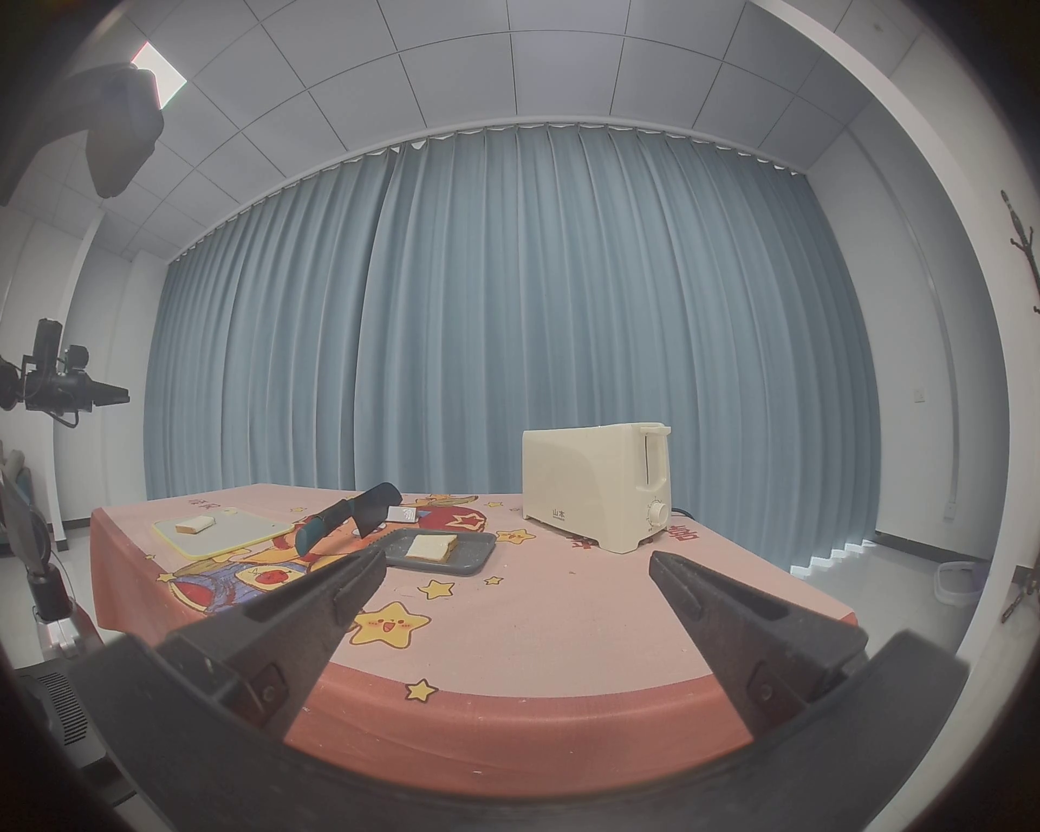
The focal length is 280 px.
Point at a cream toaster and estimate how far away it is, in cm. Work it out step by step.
Pixel: (601, 483)
Opposite edges: (596, 426), (597, 542)
Span in the image = √((597 − 596)² + (542 − 426)²) = 116 px
True span ≈ 15.1 cm
Depth = focal length × true span / span in the image = 280 × 15.1 / 116 = 36.4 cm
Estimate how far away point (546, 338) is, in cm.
122.9
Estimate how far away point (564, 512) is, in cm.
39.4
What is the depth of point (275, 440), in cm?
130.3
